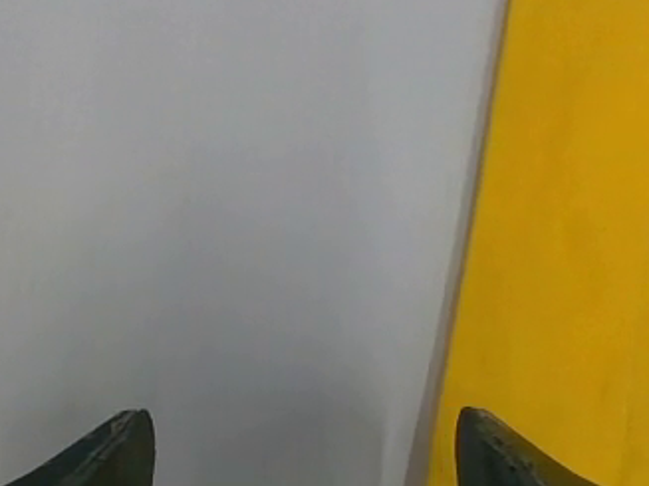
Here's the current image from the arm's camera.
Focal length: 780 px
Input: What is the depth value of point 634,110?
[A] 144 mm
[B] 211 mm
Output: [B]
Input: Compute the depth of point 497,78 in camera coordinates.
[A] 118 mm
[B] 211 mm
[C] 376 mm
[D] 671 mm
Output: [B]
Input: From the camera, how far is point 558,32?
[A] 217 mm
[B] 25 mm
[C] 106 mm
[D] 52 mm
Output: [A]
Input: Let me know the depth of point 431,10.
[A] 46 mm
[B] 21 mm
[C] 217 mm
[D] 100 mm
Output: [C]
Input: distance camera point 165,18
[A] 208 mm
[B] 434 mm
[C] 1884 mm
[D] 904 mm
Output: [A]
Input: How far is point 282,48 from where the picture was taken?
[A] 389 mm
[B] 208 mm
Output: [B]
